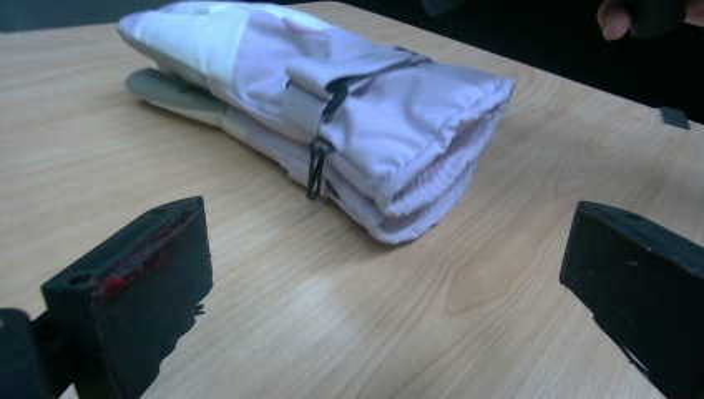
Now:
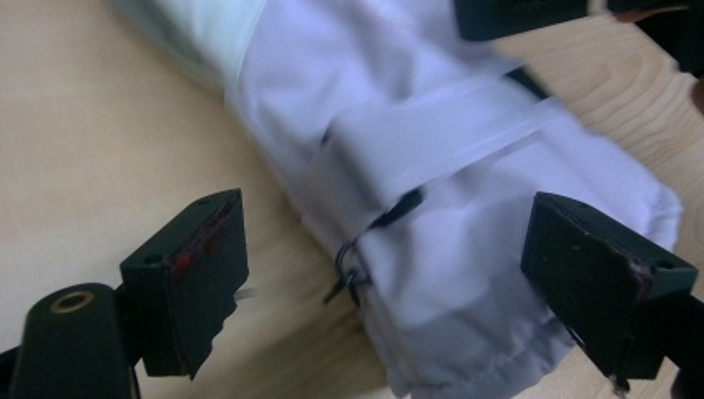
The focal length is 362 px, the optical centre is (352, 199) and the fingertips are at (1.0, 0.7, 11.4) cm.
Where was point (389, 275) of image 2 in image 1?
[341, 137]
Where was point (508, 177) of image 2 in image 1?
[399, 83]
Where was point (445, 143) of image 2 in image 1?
[356, 65]
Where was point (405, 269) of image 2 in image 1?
[348, 128]
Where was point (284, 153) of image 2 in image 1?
[268, 116]
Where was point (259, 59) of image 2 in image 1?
[243, 66]
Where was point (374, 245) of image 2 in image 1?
[328, 128]
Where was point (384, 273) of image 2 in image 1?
[337, 137]
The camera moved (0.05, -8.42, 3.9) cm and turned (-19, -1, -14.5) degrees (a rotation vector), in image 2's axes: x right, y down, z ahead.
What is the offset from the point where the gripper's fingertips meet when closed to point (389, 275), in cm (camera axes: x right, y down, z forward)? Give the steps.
Match in image 1: (341, 137)
Lens distortion: small
With the camera's turn undone = (341, 137) rotated by (19, 1, 14.5) degrees = (381, 2)
Disparity in y = 2 - 275 = -273 px
Pixels from centre = 2 - 199 = -197 px
Depth = (focal length × move down - pixels from centre × move ahead) / disparity = (362 × (-8.42) - (-197) × 3.9) / (-273) = (-3048.04 - (-768.3)) / (-273) = -2279.74 / (-273) = 8.4 cm
Right of the camera = (x - centre x) × depth / focal length = (389 - 352) × 8.4 / 362 = 0.9 cm
Down from the camera = (y - centre y) × depth / focal length = (275 - 199) × 8.4 / 362 = 1.8 cm
Offset = (right, down, depth) - fingertips = (0.9, 1.8, 8.4) - (1.0, 0.7, 11.4) = (-0.1, 1.1, -3.0) cm
Between the fingers? maybe
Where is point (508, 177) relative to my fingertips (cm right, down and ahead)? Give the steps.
Match in image 1: (399, 83)
Lens distortion: small
With the camera's turn undone = (399, 83) rotated by (19, 1, 14.5) degrees = (464, -50)
Disparity in y = -50 - 177 = -227 px
Pixels from centre = -50 - 199 = -249 px
Depth = (focal length × move down - pixels from centre × move ahead) / disparity = (362 × (-8.42) - (-249) × 3.9) / (-227) = (-3048.04 - (-971.1)) / (-227) = -2076.94 / (-227) = 9.1 cm
Right of the camera = (x - centre x) × depth / focal length = (508 - 352) × 9.1 / 362 = 3.9 cm
Down from the camera = (y - centre y) × depth / focal length = (177 - 199) × 9.1 / 362 = -0.6 cm
Offset = (right, down, depth) - fingertips = (3.9, -0.6, 9.1) - (1.0, 0.7, 11.4) = (2.9, -1.3, -2.3) cm
Between the fingers? no
